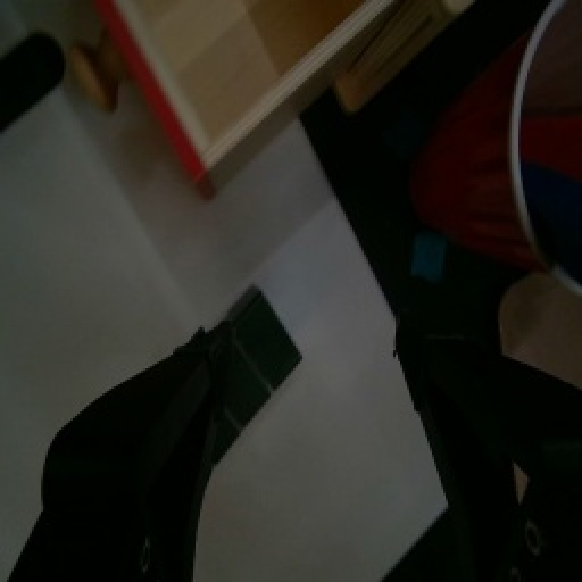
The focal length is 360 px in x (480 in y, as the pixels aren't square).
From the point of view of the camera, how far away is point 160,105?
0.129 metres

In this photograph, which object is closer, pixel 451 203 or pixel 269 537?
pixel 451 203

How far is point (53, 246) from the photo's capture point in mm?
211

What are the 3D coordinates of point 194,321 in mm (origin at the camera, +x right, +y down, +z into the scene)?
(-62, 14, 223)

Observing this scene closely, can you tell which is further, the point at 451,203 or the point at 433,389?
the point at 451,203

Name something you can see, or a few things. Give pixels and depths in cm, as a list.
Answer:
- sushi [258,346]: 22.3 cm
- board [137,251]: 21.6 cm

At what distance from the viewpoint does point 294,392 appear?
0.236m

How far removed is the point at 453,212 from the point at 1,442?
0.286 meters

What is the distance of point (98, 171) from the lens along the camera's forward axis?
0.211 m

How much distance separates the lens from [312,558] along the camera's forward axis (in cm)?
24.4

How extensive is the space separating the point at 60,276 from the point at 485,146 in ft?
0.771

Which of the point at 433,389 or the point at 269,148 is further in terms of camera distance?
the point at 269,148

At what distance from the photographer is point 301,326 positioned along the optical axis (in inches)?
9.14

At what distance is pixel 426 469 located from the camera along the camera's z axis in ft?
0.828

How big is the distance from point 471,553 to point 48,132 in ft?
0.835

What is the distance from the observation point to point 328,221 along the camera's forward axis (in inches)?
8.96

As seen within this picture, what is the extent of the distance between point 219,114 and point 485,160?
0.484 ft

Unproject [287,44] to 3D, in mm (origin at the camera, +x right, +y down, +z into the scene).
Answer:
(-4, -114, 217)
